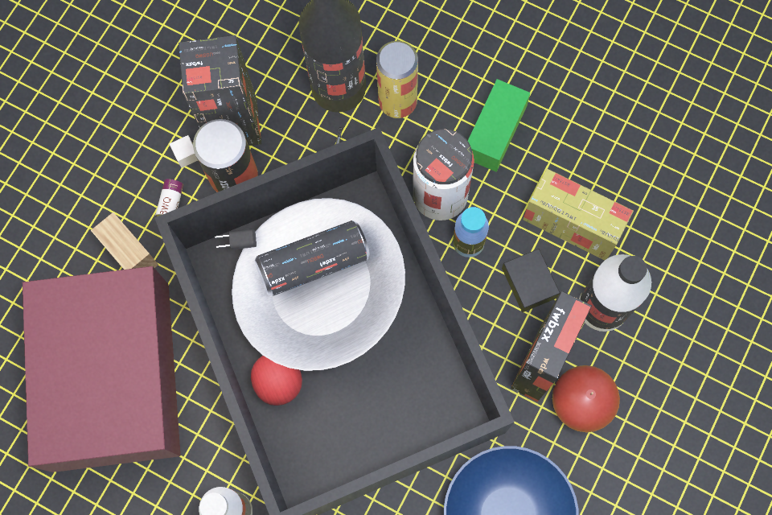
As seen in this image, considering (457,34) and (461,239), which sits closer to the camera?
(461,239)

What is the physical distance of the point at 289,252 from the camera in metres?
1.305

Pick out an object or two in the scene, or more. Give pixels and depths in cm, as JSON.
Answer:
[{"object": "bottle", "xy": [470, 232], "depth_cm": 134.2}, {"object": "can", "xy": [223, 154], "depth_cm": 134.1}]

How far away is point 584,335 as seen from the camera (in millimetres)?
1396

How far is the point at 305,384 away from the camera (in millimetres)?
1383

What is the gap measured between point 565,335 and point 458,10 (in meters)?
0.548

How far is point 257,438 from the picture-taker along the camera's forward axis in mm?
1329

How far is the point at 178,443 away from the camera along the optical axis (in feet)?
4.468

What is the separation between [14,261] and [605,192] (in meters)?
0.794

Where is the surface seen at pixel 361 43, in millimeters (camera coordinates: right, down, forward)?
(-31, -268, 1353)

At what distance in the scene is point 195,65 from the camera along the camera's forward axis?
1.299 meters

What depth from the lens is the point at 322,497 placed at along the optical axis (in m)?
1.230

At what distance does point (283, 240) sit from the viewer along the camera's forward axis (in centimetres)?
138.8

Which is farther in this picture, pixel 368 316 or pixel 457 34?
pixel 457 34

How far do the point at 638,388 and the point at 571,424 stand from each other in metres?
0.119

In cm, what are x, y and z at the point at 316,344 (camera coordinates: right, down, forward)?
(-8.6, 10.7, 133.6)

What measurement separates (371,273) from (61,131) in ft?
1.600
